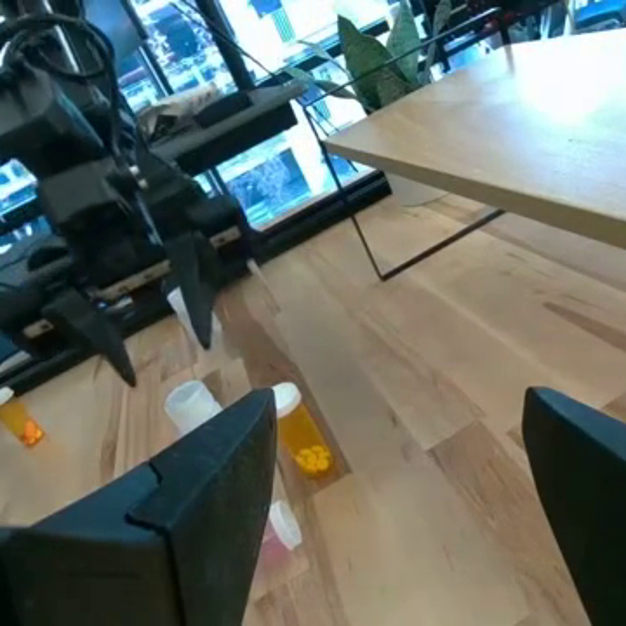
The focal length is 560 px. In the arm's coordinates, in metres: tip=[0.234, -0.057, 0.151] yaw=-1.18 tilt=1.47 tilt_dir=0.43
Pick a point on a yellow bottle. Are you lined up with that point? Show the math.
Yellow bottle: at (303, 440)
Going straight down, the gripper lands: below the picture
Error right in the picture ≈ -0.101 m
Error up in the picture ≈ 0.185 m
Picture right, in the arm's axes = (cos(yaw), sin(yaw)) = (cos(-1.18), sin(-1.18)) = (0.381, -0.925)
Picture up, in the arm's axes = (-sin(yaw), cos(yaw)) = (0.925, 0.381)
Move = error right * picture right + error up * picture up = -0.101 * (0.381, -0.925) + 0.185 * (0.925, 0.381) = (0.133, 0.164) m
Goal = tip + move = (0.234, -0.057) + (0.133, 0.164) = (0.367, 0.107) m
Length of the move = sqrt(0.133^2 + 0.164^2) = 0.211 m
Lined up (within 0.02 m)? 0.211 >= 0.02, so no
